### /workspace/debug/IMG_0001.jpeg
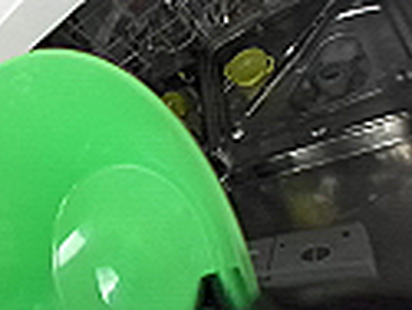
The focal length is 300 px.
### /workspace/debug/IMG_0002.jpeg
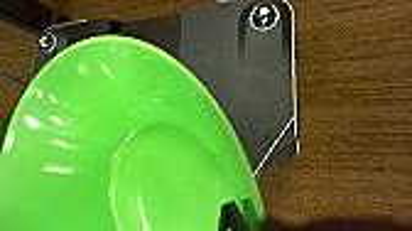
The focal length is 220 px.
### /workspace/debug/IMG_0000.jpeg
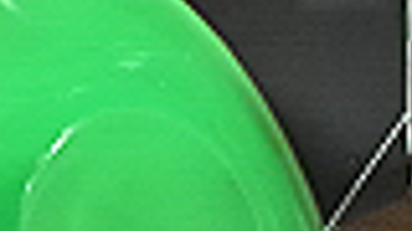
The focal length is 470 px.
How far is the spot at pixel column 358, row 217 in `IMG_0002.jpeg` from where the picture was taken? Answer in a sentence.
In camera coordinates, the spot at pixel column 358, row 217 in `IMG_0002.jpeg` has a depth of 63 centimetres.
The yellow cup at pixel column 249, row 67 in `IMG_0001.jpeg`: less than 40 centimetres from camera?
no
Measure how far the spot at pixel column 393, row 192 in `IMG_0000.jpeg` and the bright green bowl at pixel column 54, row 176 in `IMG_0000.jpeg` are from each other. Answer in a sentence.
The straight-line distance between the spot at pixel column 393, row 192 in `IMG_0000.jpeg` and the bright green bowl at pixel column 54, row 176 in `IMG_0000.jpeg` is 28 centimetres.
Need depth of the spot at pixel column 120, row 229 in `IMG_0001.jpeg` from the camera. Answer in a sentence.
From where the picture was taken, the spot at pixel column 120, row 229 in `IMG_0001.jpeg` is about 17 centimetres away.
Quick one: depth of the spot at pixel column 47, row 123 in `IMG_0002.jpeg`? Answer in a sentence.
The distance between the lens and the spot at pixel column 47, row 123 in `IMG_0002.jpeg` is 17 centimetres.
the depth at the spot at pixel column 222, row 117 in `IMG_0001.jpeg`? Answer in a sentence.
From where the picture was taken, the spot at pixel column 222, row 117 in `IMG_0001.jpeg` is about 70 centimetres away.
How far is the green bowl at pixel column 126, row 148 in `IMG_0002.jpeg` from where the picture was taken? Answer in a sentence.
The distance between the lens and the green bowl at pixel column 126, row 148 in `IMG_0002.jpeg` is 19 centimetres.
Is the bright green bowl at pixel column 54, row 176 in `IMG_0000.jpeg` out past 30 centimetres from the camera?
no
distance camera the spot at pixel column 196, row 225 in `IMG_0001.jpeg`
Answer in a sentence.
The spot at pixel column 196, row 225 in `IMG_0001.jpeg` appears at a camera distance of 14 centimetres.
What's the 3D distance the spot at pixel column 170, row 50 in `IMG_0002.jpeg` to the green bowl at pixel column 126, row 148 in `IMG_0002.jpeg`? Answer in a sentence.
Measured point to point, the spot at pixel column 170, row 50 in `IMG_0002.jpeg` and the green bowl at pixel column 126, row 148 in `IMG_0002.jpeg` are 38 centimetres apart.
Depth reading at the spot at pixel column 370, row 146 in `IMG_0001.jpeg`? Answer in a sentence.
From where the picture was taken, the spot at pixel column 370, row 146 in `IMG_0001.jpeg` is about 55 centimetres away.
